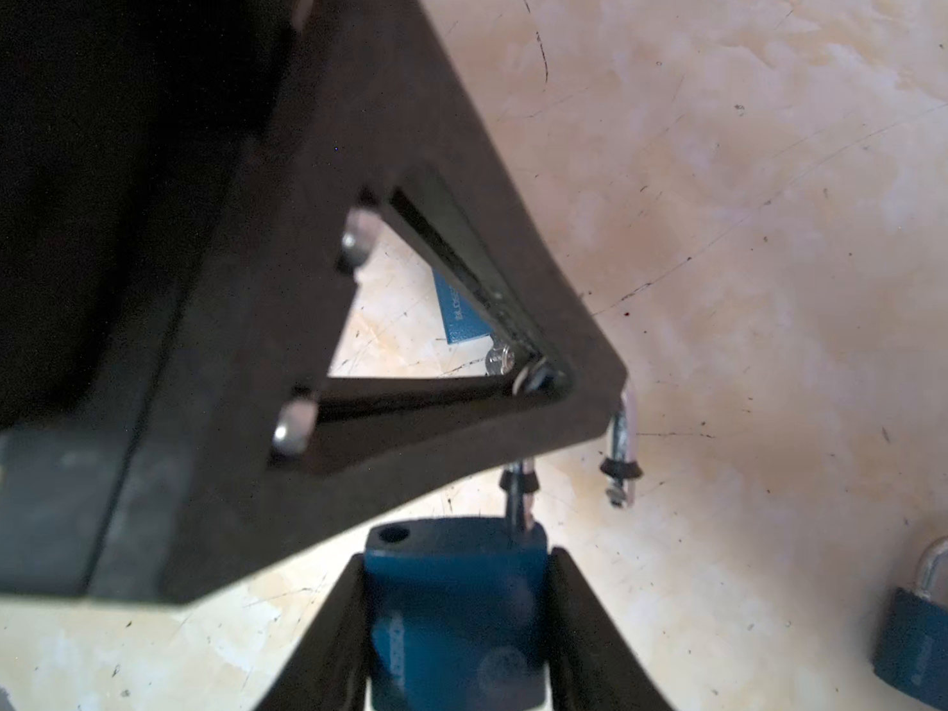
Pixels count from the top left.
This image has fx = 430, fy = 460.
Query: Seen from the camera, in which direction would pushing the lock at x=939, y=658 sideways never bring it nearer to the blue padlock at x=455, y=577: left or right?
Result: right
Query: To list the blue padlock at x=455, y=577 after the lock at x=939, y=658 when naming things across the image from one edge to the other, which edge, right or left, do you begin at?
Result: right
Query: Rebuilding this photo as paper cutout layers, should the lock at x=939, y=658 be placed behind the blue padlock at x=455, y=577?
Result: yes
